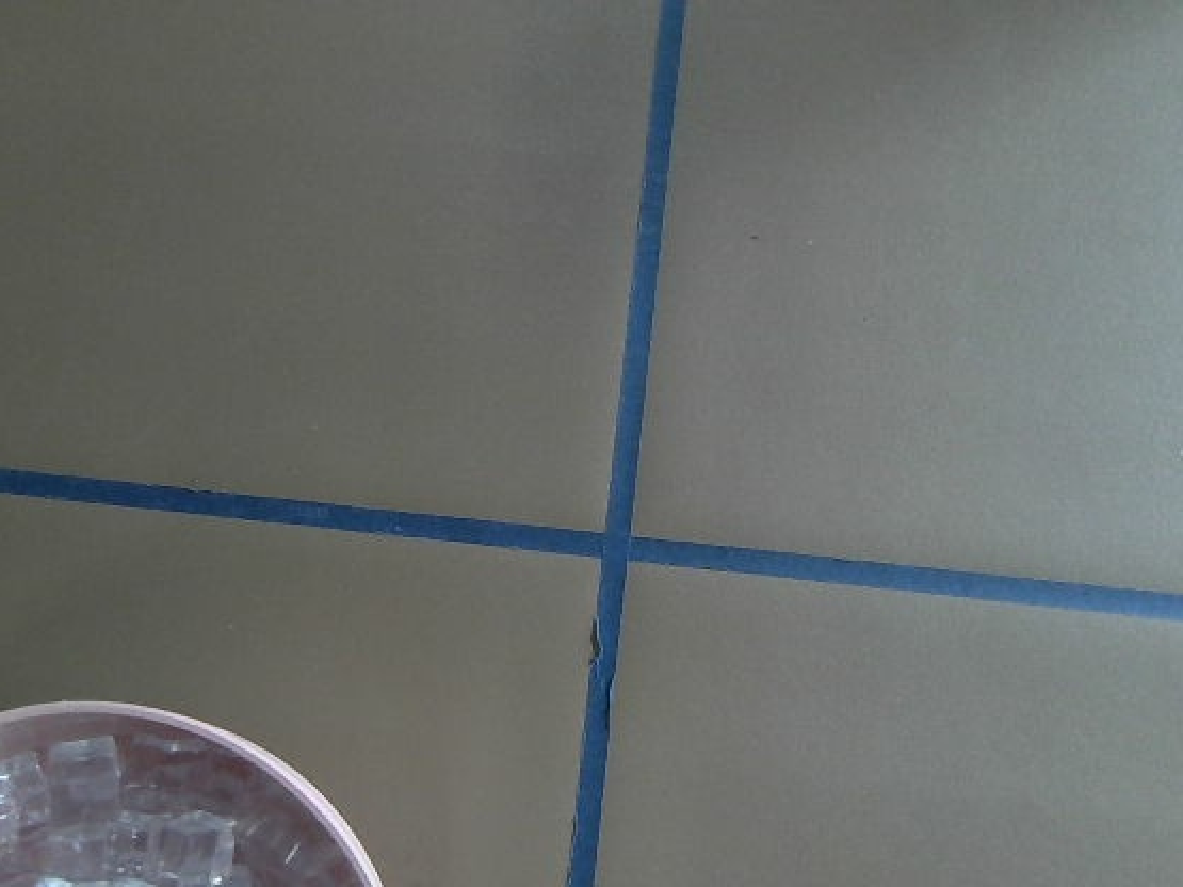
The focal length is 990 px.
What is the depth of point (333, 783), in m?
0.389
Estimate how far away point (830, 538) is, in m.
0.395
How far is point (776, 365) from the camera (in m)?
0.402
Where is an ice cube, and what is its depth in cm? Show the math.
Location: (82, 766)
Opposite edges: (79, 741), (89, 819)
Apparent size = √((89 − 79)² + (819 − 741)²) = 79 px
True size ≈ 2.7 cm
Depth = focal length × true size / apparent size = 990 × 2.7 / 79 = 33.8 cm
